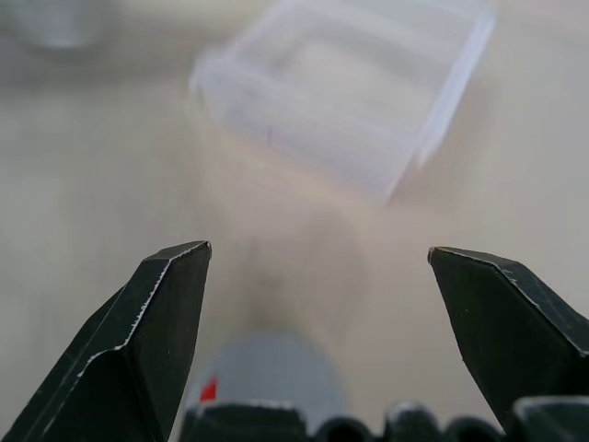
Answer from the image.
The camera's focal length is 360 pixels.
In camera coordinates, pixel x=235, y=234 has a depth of 160 mm.
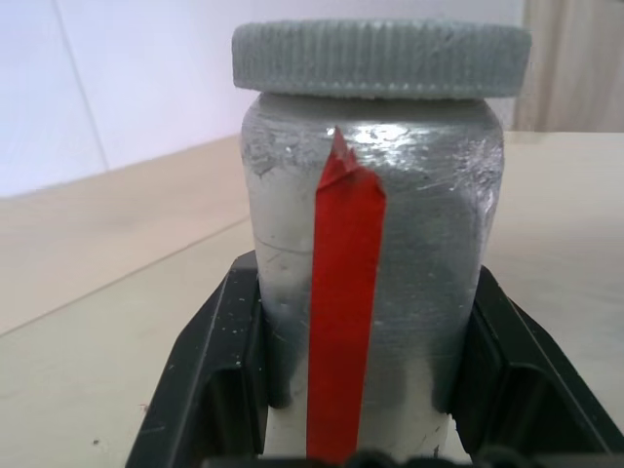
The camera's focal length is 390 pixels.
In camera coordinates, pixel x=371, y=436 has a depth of 69 mm.
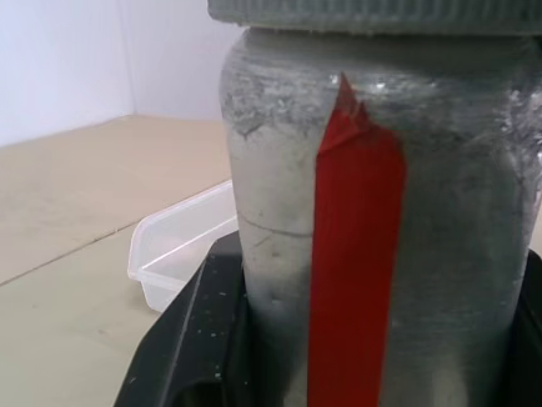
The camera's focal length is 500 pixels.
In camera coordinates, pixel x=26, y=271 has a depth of 310 mm.
